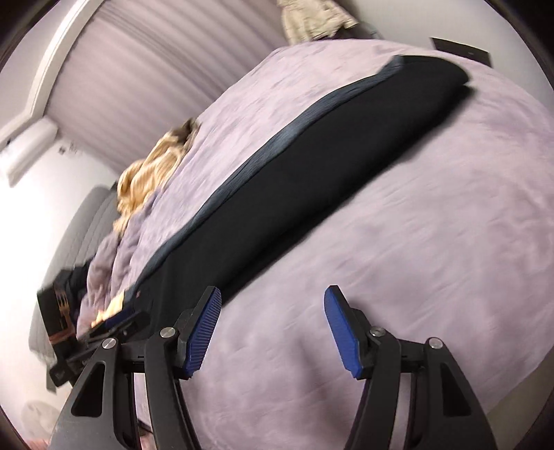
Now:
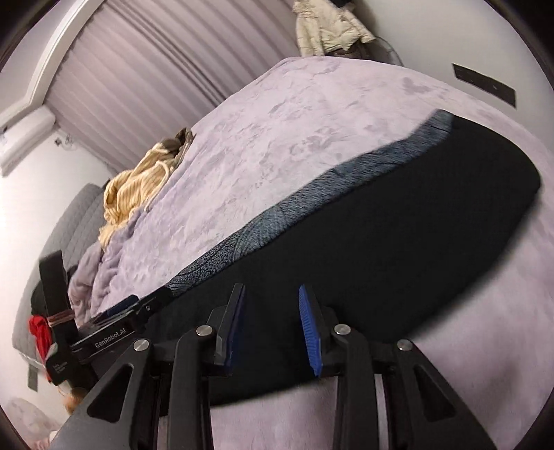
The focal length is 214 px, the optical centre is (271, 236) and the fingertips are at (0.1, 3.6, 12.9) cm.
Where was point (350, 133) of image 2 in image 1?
[337, 83]
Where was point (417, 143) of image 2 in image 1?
[381, 75]
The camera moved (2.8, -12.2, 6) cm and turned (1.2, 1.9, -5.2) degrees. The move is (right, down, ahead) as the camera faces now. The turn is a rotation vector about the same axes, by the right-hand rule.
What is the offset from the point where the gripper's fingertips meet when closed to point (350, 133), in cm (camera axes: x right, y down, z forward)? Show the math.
Same point in image 1: (337, 83)
Lens distortion: too large to triangulate
Depth by eye ≈ 25.5 cm
Right of the camera ≈ 10.9 cm
Down from the camera ≈ -14.2 cm
Offset = (right, down, depth) − fingertips = (10.9, -14.2, 25.5) − (0.1, 3.6, 12.9) = (10.8, -17.8, 12.6) cm
Would the fingertips close on that exact spot? no
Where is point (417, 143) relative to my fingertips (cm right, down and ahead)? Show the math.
Same point in image 1: (381, 75)
Lens distortion: too large to triangulate
Depth by eye ≈ 17.0 cm
Right of the camera ≈ 15.3 cm
Down from the camera ≈ -9.8 cm
Offset = (right, down, depth) − fingertips = (15.3, -9.8, 17.0) − (0.1, 3.6, 12.9) = (15.2, -13.4, 4.1) cm
Would the fingertips close on that exact spot? no
